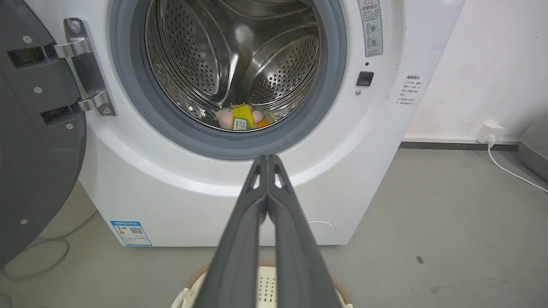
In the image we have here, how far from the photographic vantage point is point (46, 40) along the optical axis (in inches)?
9.24

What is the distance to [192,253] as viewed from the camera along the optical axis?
1.842ft

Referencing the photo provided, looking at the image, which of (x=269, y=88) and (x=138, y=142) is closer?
(x=138, y=142)

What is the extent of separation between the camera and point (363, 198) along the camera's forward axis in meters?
0.46

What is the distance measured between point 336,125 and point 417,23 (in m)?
0.18

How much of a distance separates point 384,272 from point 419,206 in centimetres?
33.0

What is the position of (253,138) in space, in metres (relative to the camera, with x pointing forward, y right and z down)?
(0.433, -0.038, -0.020)

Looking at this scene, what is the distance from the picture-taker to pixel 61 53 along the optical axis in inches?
9.84

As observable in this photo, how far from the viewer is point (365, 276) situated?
542mm

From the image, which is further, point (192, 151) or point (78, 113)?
point (192, 151)

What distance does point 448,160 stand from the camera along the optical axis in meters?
0.98

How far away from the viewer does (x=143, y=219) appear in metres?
0.47

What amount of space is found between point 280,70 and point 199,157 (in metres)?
0.42

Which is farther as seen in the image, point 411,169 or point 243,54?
point 411,169

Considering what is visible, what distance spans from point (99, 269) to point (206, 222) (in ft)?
1.05

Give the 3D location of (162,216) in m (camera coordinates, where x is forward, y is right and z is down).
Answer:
(0.469, -0.244, 0.152)

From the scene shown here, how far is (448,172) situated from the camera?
2.981ft

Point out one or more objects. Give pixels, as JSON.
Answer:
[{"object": "shiny perforated steel drum", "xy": [201, 64]}]
